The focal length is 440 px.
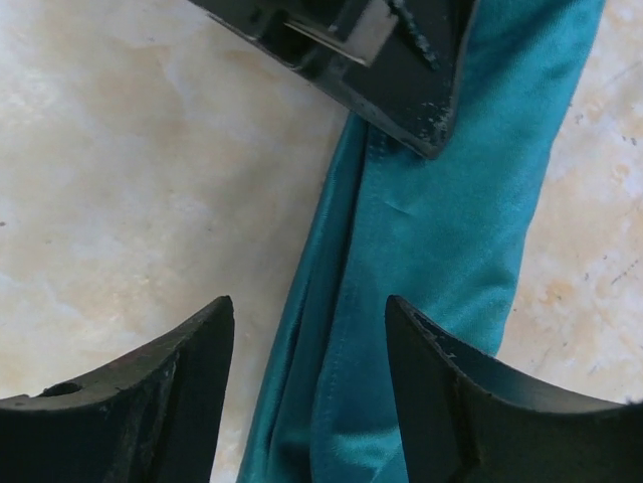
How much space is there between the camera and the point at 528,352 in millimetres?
185

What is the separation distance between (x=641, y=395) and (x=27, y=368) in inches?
10.12

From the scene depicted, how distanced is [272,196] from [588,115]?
0.443 ft

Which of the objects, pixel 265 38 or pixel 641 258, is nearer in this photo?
pixel 265 38

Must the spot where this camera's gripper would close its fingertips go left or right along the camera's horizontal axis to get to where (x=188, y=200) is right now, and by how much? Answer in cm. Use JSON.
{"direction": "left", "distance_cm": 4.4}

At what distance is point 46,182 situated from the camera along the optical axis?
0.493 ft

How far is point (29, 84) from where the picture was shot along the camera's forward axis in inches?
5.77

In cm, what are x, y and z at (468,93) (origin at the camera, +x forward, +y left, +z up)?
(15.8, -5.4, 5.4)

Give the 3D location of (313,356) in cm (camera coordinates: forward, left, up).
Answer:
(16.0, 0.3, -4.2)

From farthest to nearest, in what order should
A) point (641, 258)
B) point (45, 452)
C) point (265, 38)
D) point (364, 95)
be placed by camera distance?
1. point (641, 258)
2. point (364, 95)
3. point (265, 38)
4. point (45, 452)

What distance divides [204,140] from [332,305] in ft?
0.25

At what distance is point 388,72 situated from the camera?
0.370 ft

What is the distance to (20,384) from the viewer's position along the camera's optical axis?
0.15m

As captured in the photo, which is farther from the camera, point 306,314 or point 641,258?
point 641,258

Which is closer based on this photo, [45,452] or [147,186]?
[45,452]

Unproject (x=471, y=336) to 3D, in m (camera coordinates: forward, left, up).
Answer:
(0.170, -0.059, -0.037)

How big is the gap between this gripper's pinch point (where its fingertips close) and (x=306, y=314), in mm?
12

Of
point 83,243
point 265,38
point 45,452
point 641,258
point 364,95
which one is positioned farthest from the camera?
point 641,258

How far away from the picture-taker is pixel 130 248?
6.16 inches

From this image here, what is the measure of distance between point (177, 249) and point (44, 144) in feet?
0.19

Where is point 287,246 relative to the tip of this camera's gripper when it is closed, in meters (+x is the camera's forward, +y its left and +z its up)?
(0.016, 0.009, 0.020)

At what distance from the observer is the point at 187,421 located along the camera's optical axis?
0.302ft

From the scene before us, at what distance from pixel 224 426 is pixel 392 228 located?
0.10 m

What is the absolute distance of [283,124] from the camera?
0.528 ft

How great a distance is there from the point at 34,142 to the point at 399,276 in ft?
0.45

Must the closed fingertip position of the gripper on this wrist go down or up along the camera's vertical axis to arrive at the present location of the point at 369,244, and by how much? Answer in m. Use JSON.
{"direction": "up", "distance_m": 0.021}

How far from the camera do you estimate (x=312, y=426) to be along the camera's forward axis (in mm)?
157
